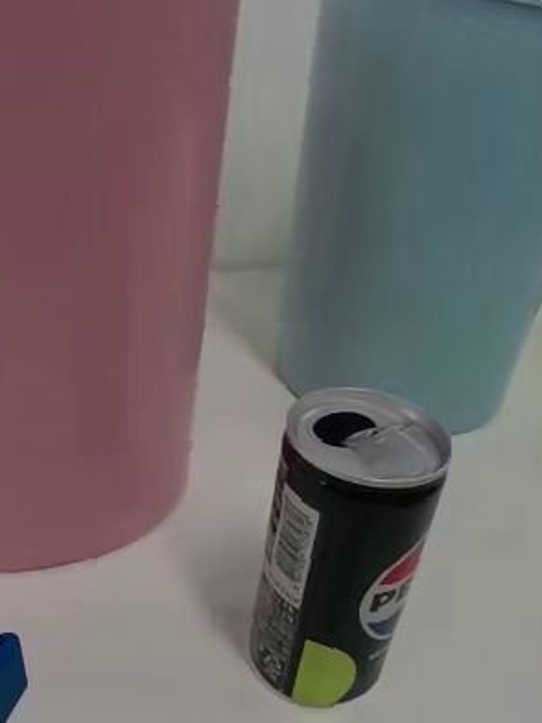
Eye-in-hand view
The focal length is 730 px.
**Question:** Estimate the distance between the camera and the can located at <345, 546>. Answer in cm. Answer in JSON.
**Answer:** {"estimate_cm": 21.0}

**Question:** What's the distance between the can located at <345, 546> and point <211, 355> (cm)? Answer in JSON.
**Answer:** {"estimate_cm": 28.2}

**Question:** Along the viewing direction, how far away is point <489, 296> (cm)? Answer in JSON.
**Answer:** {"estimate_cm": 37.8}

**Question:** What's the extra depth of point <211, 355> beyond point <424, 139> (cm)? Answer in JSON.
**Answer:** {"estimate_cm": 13.6}

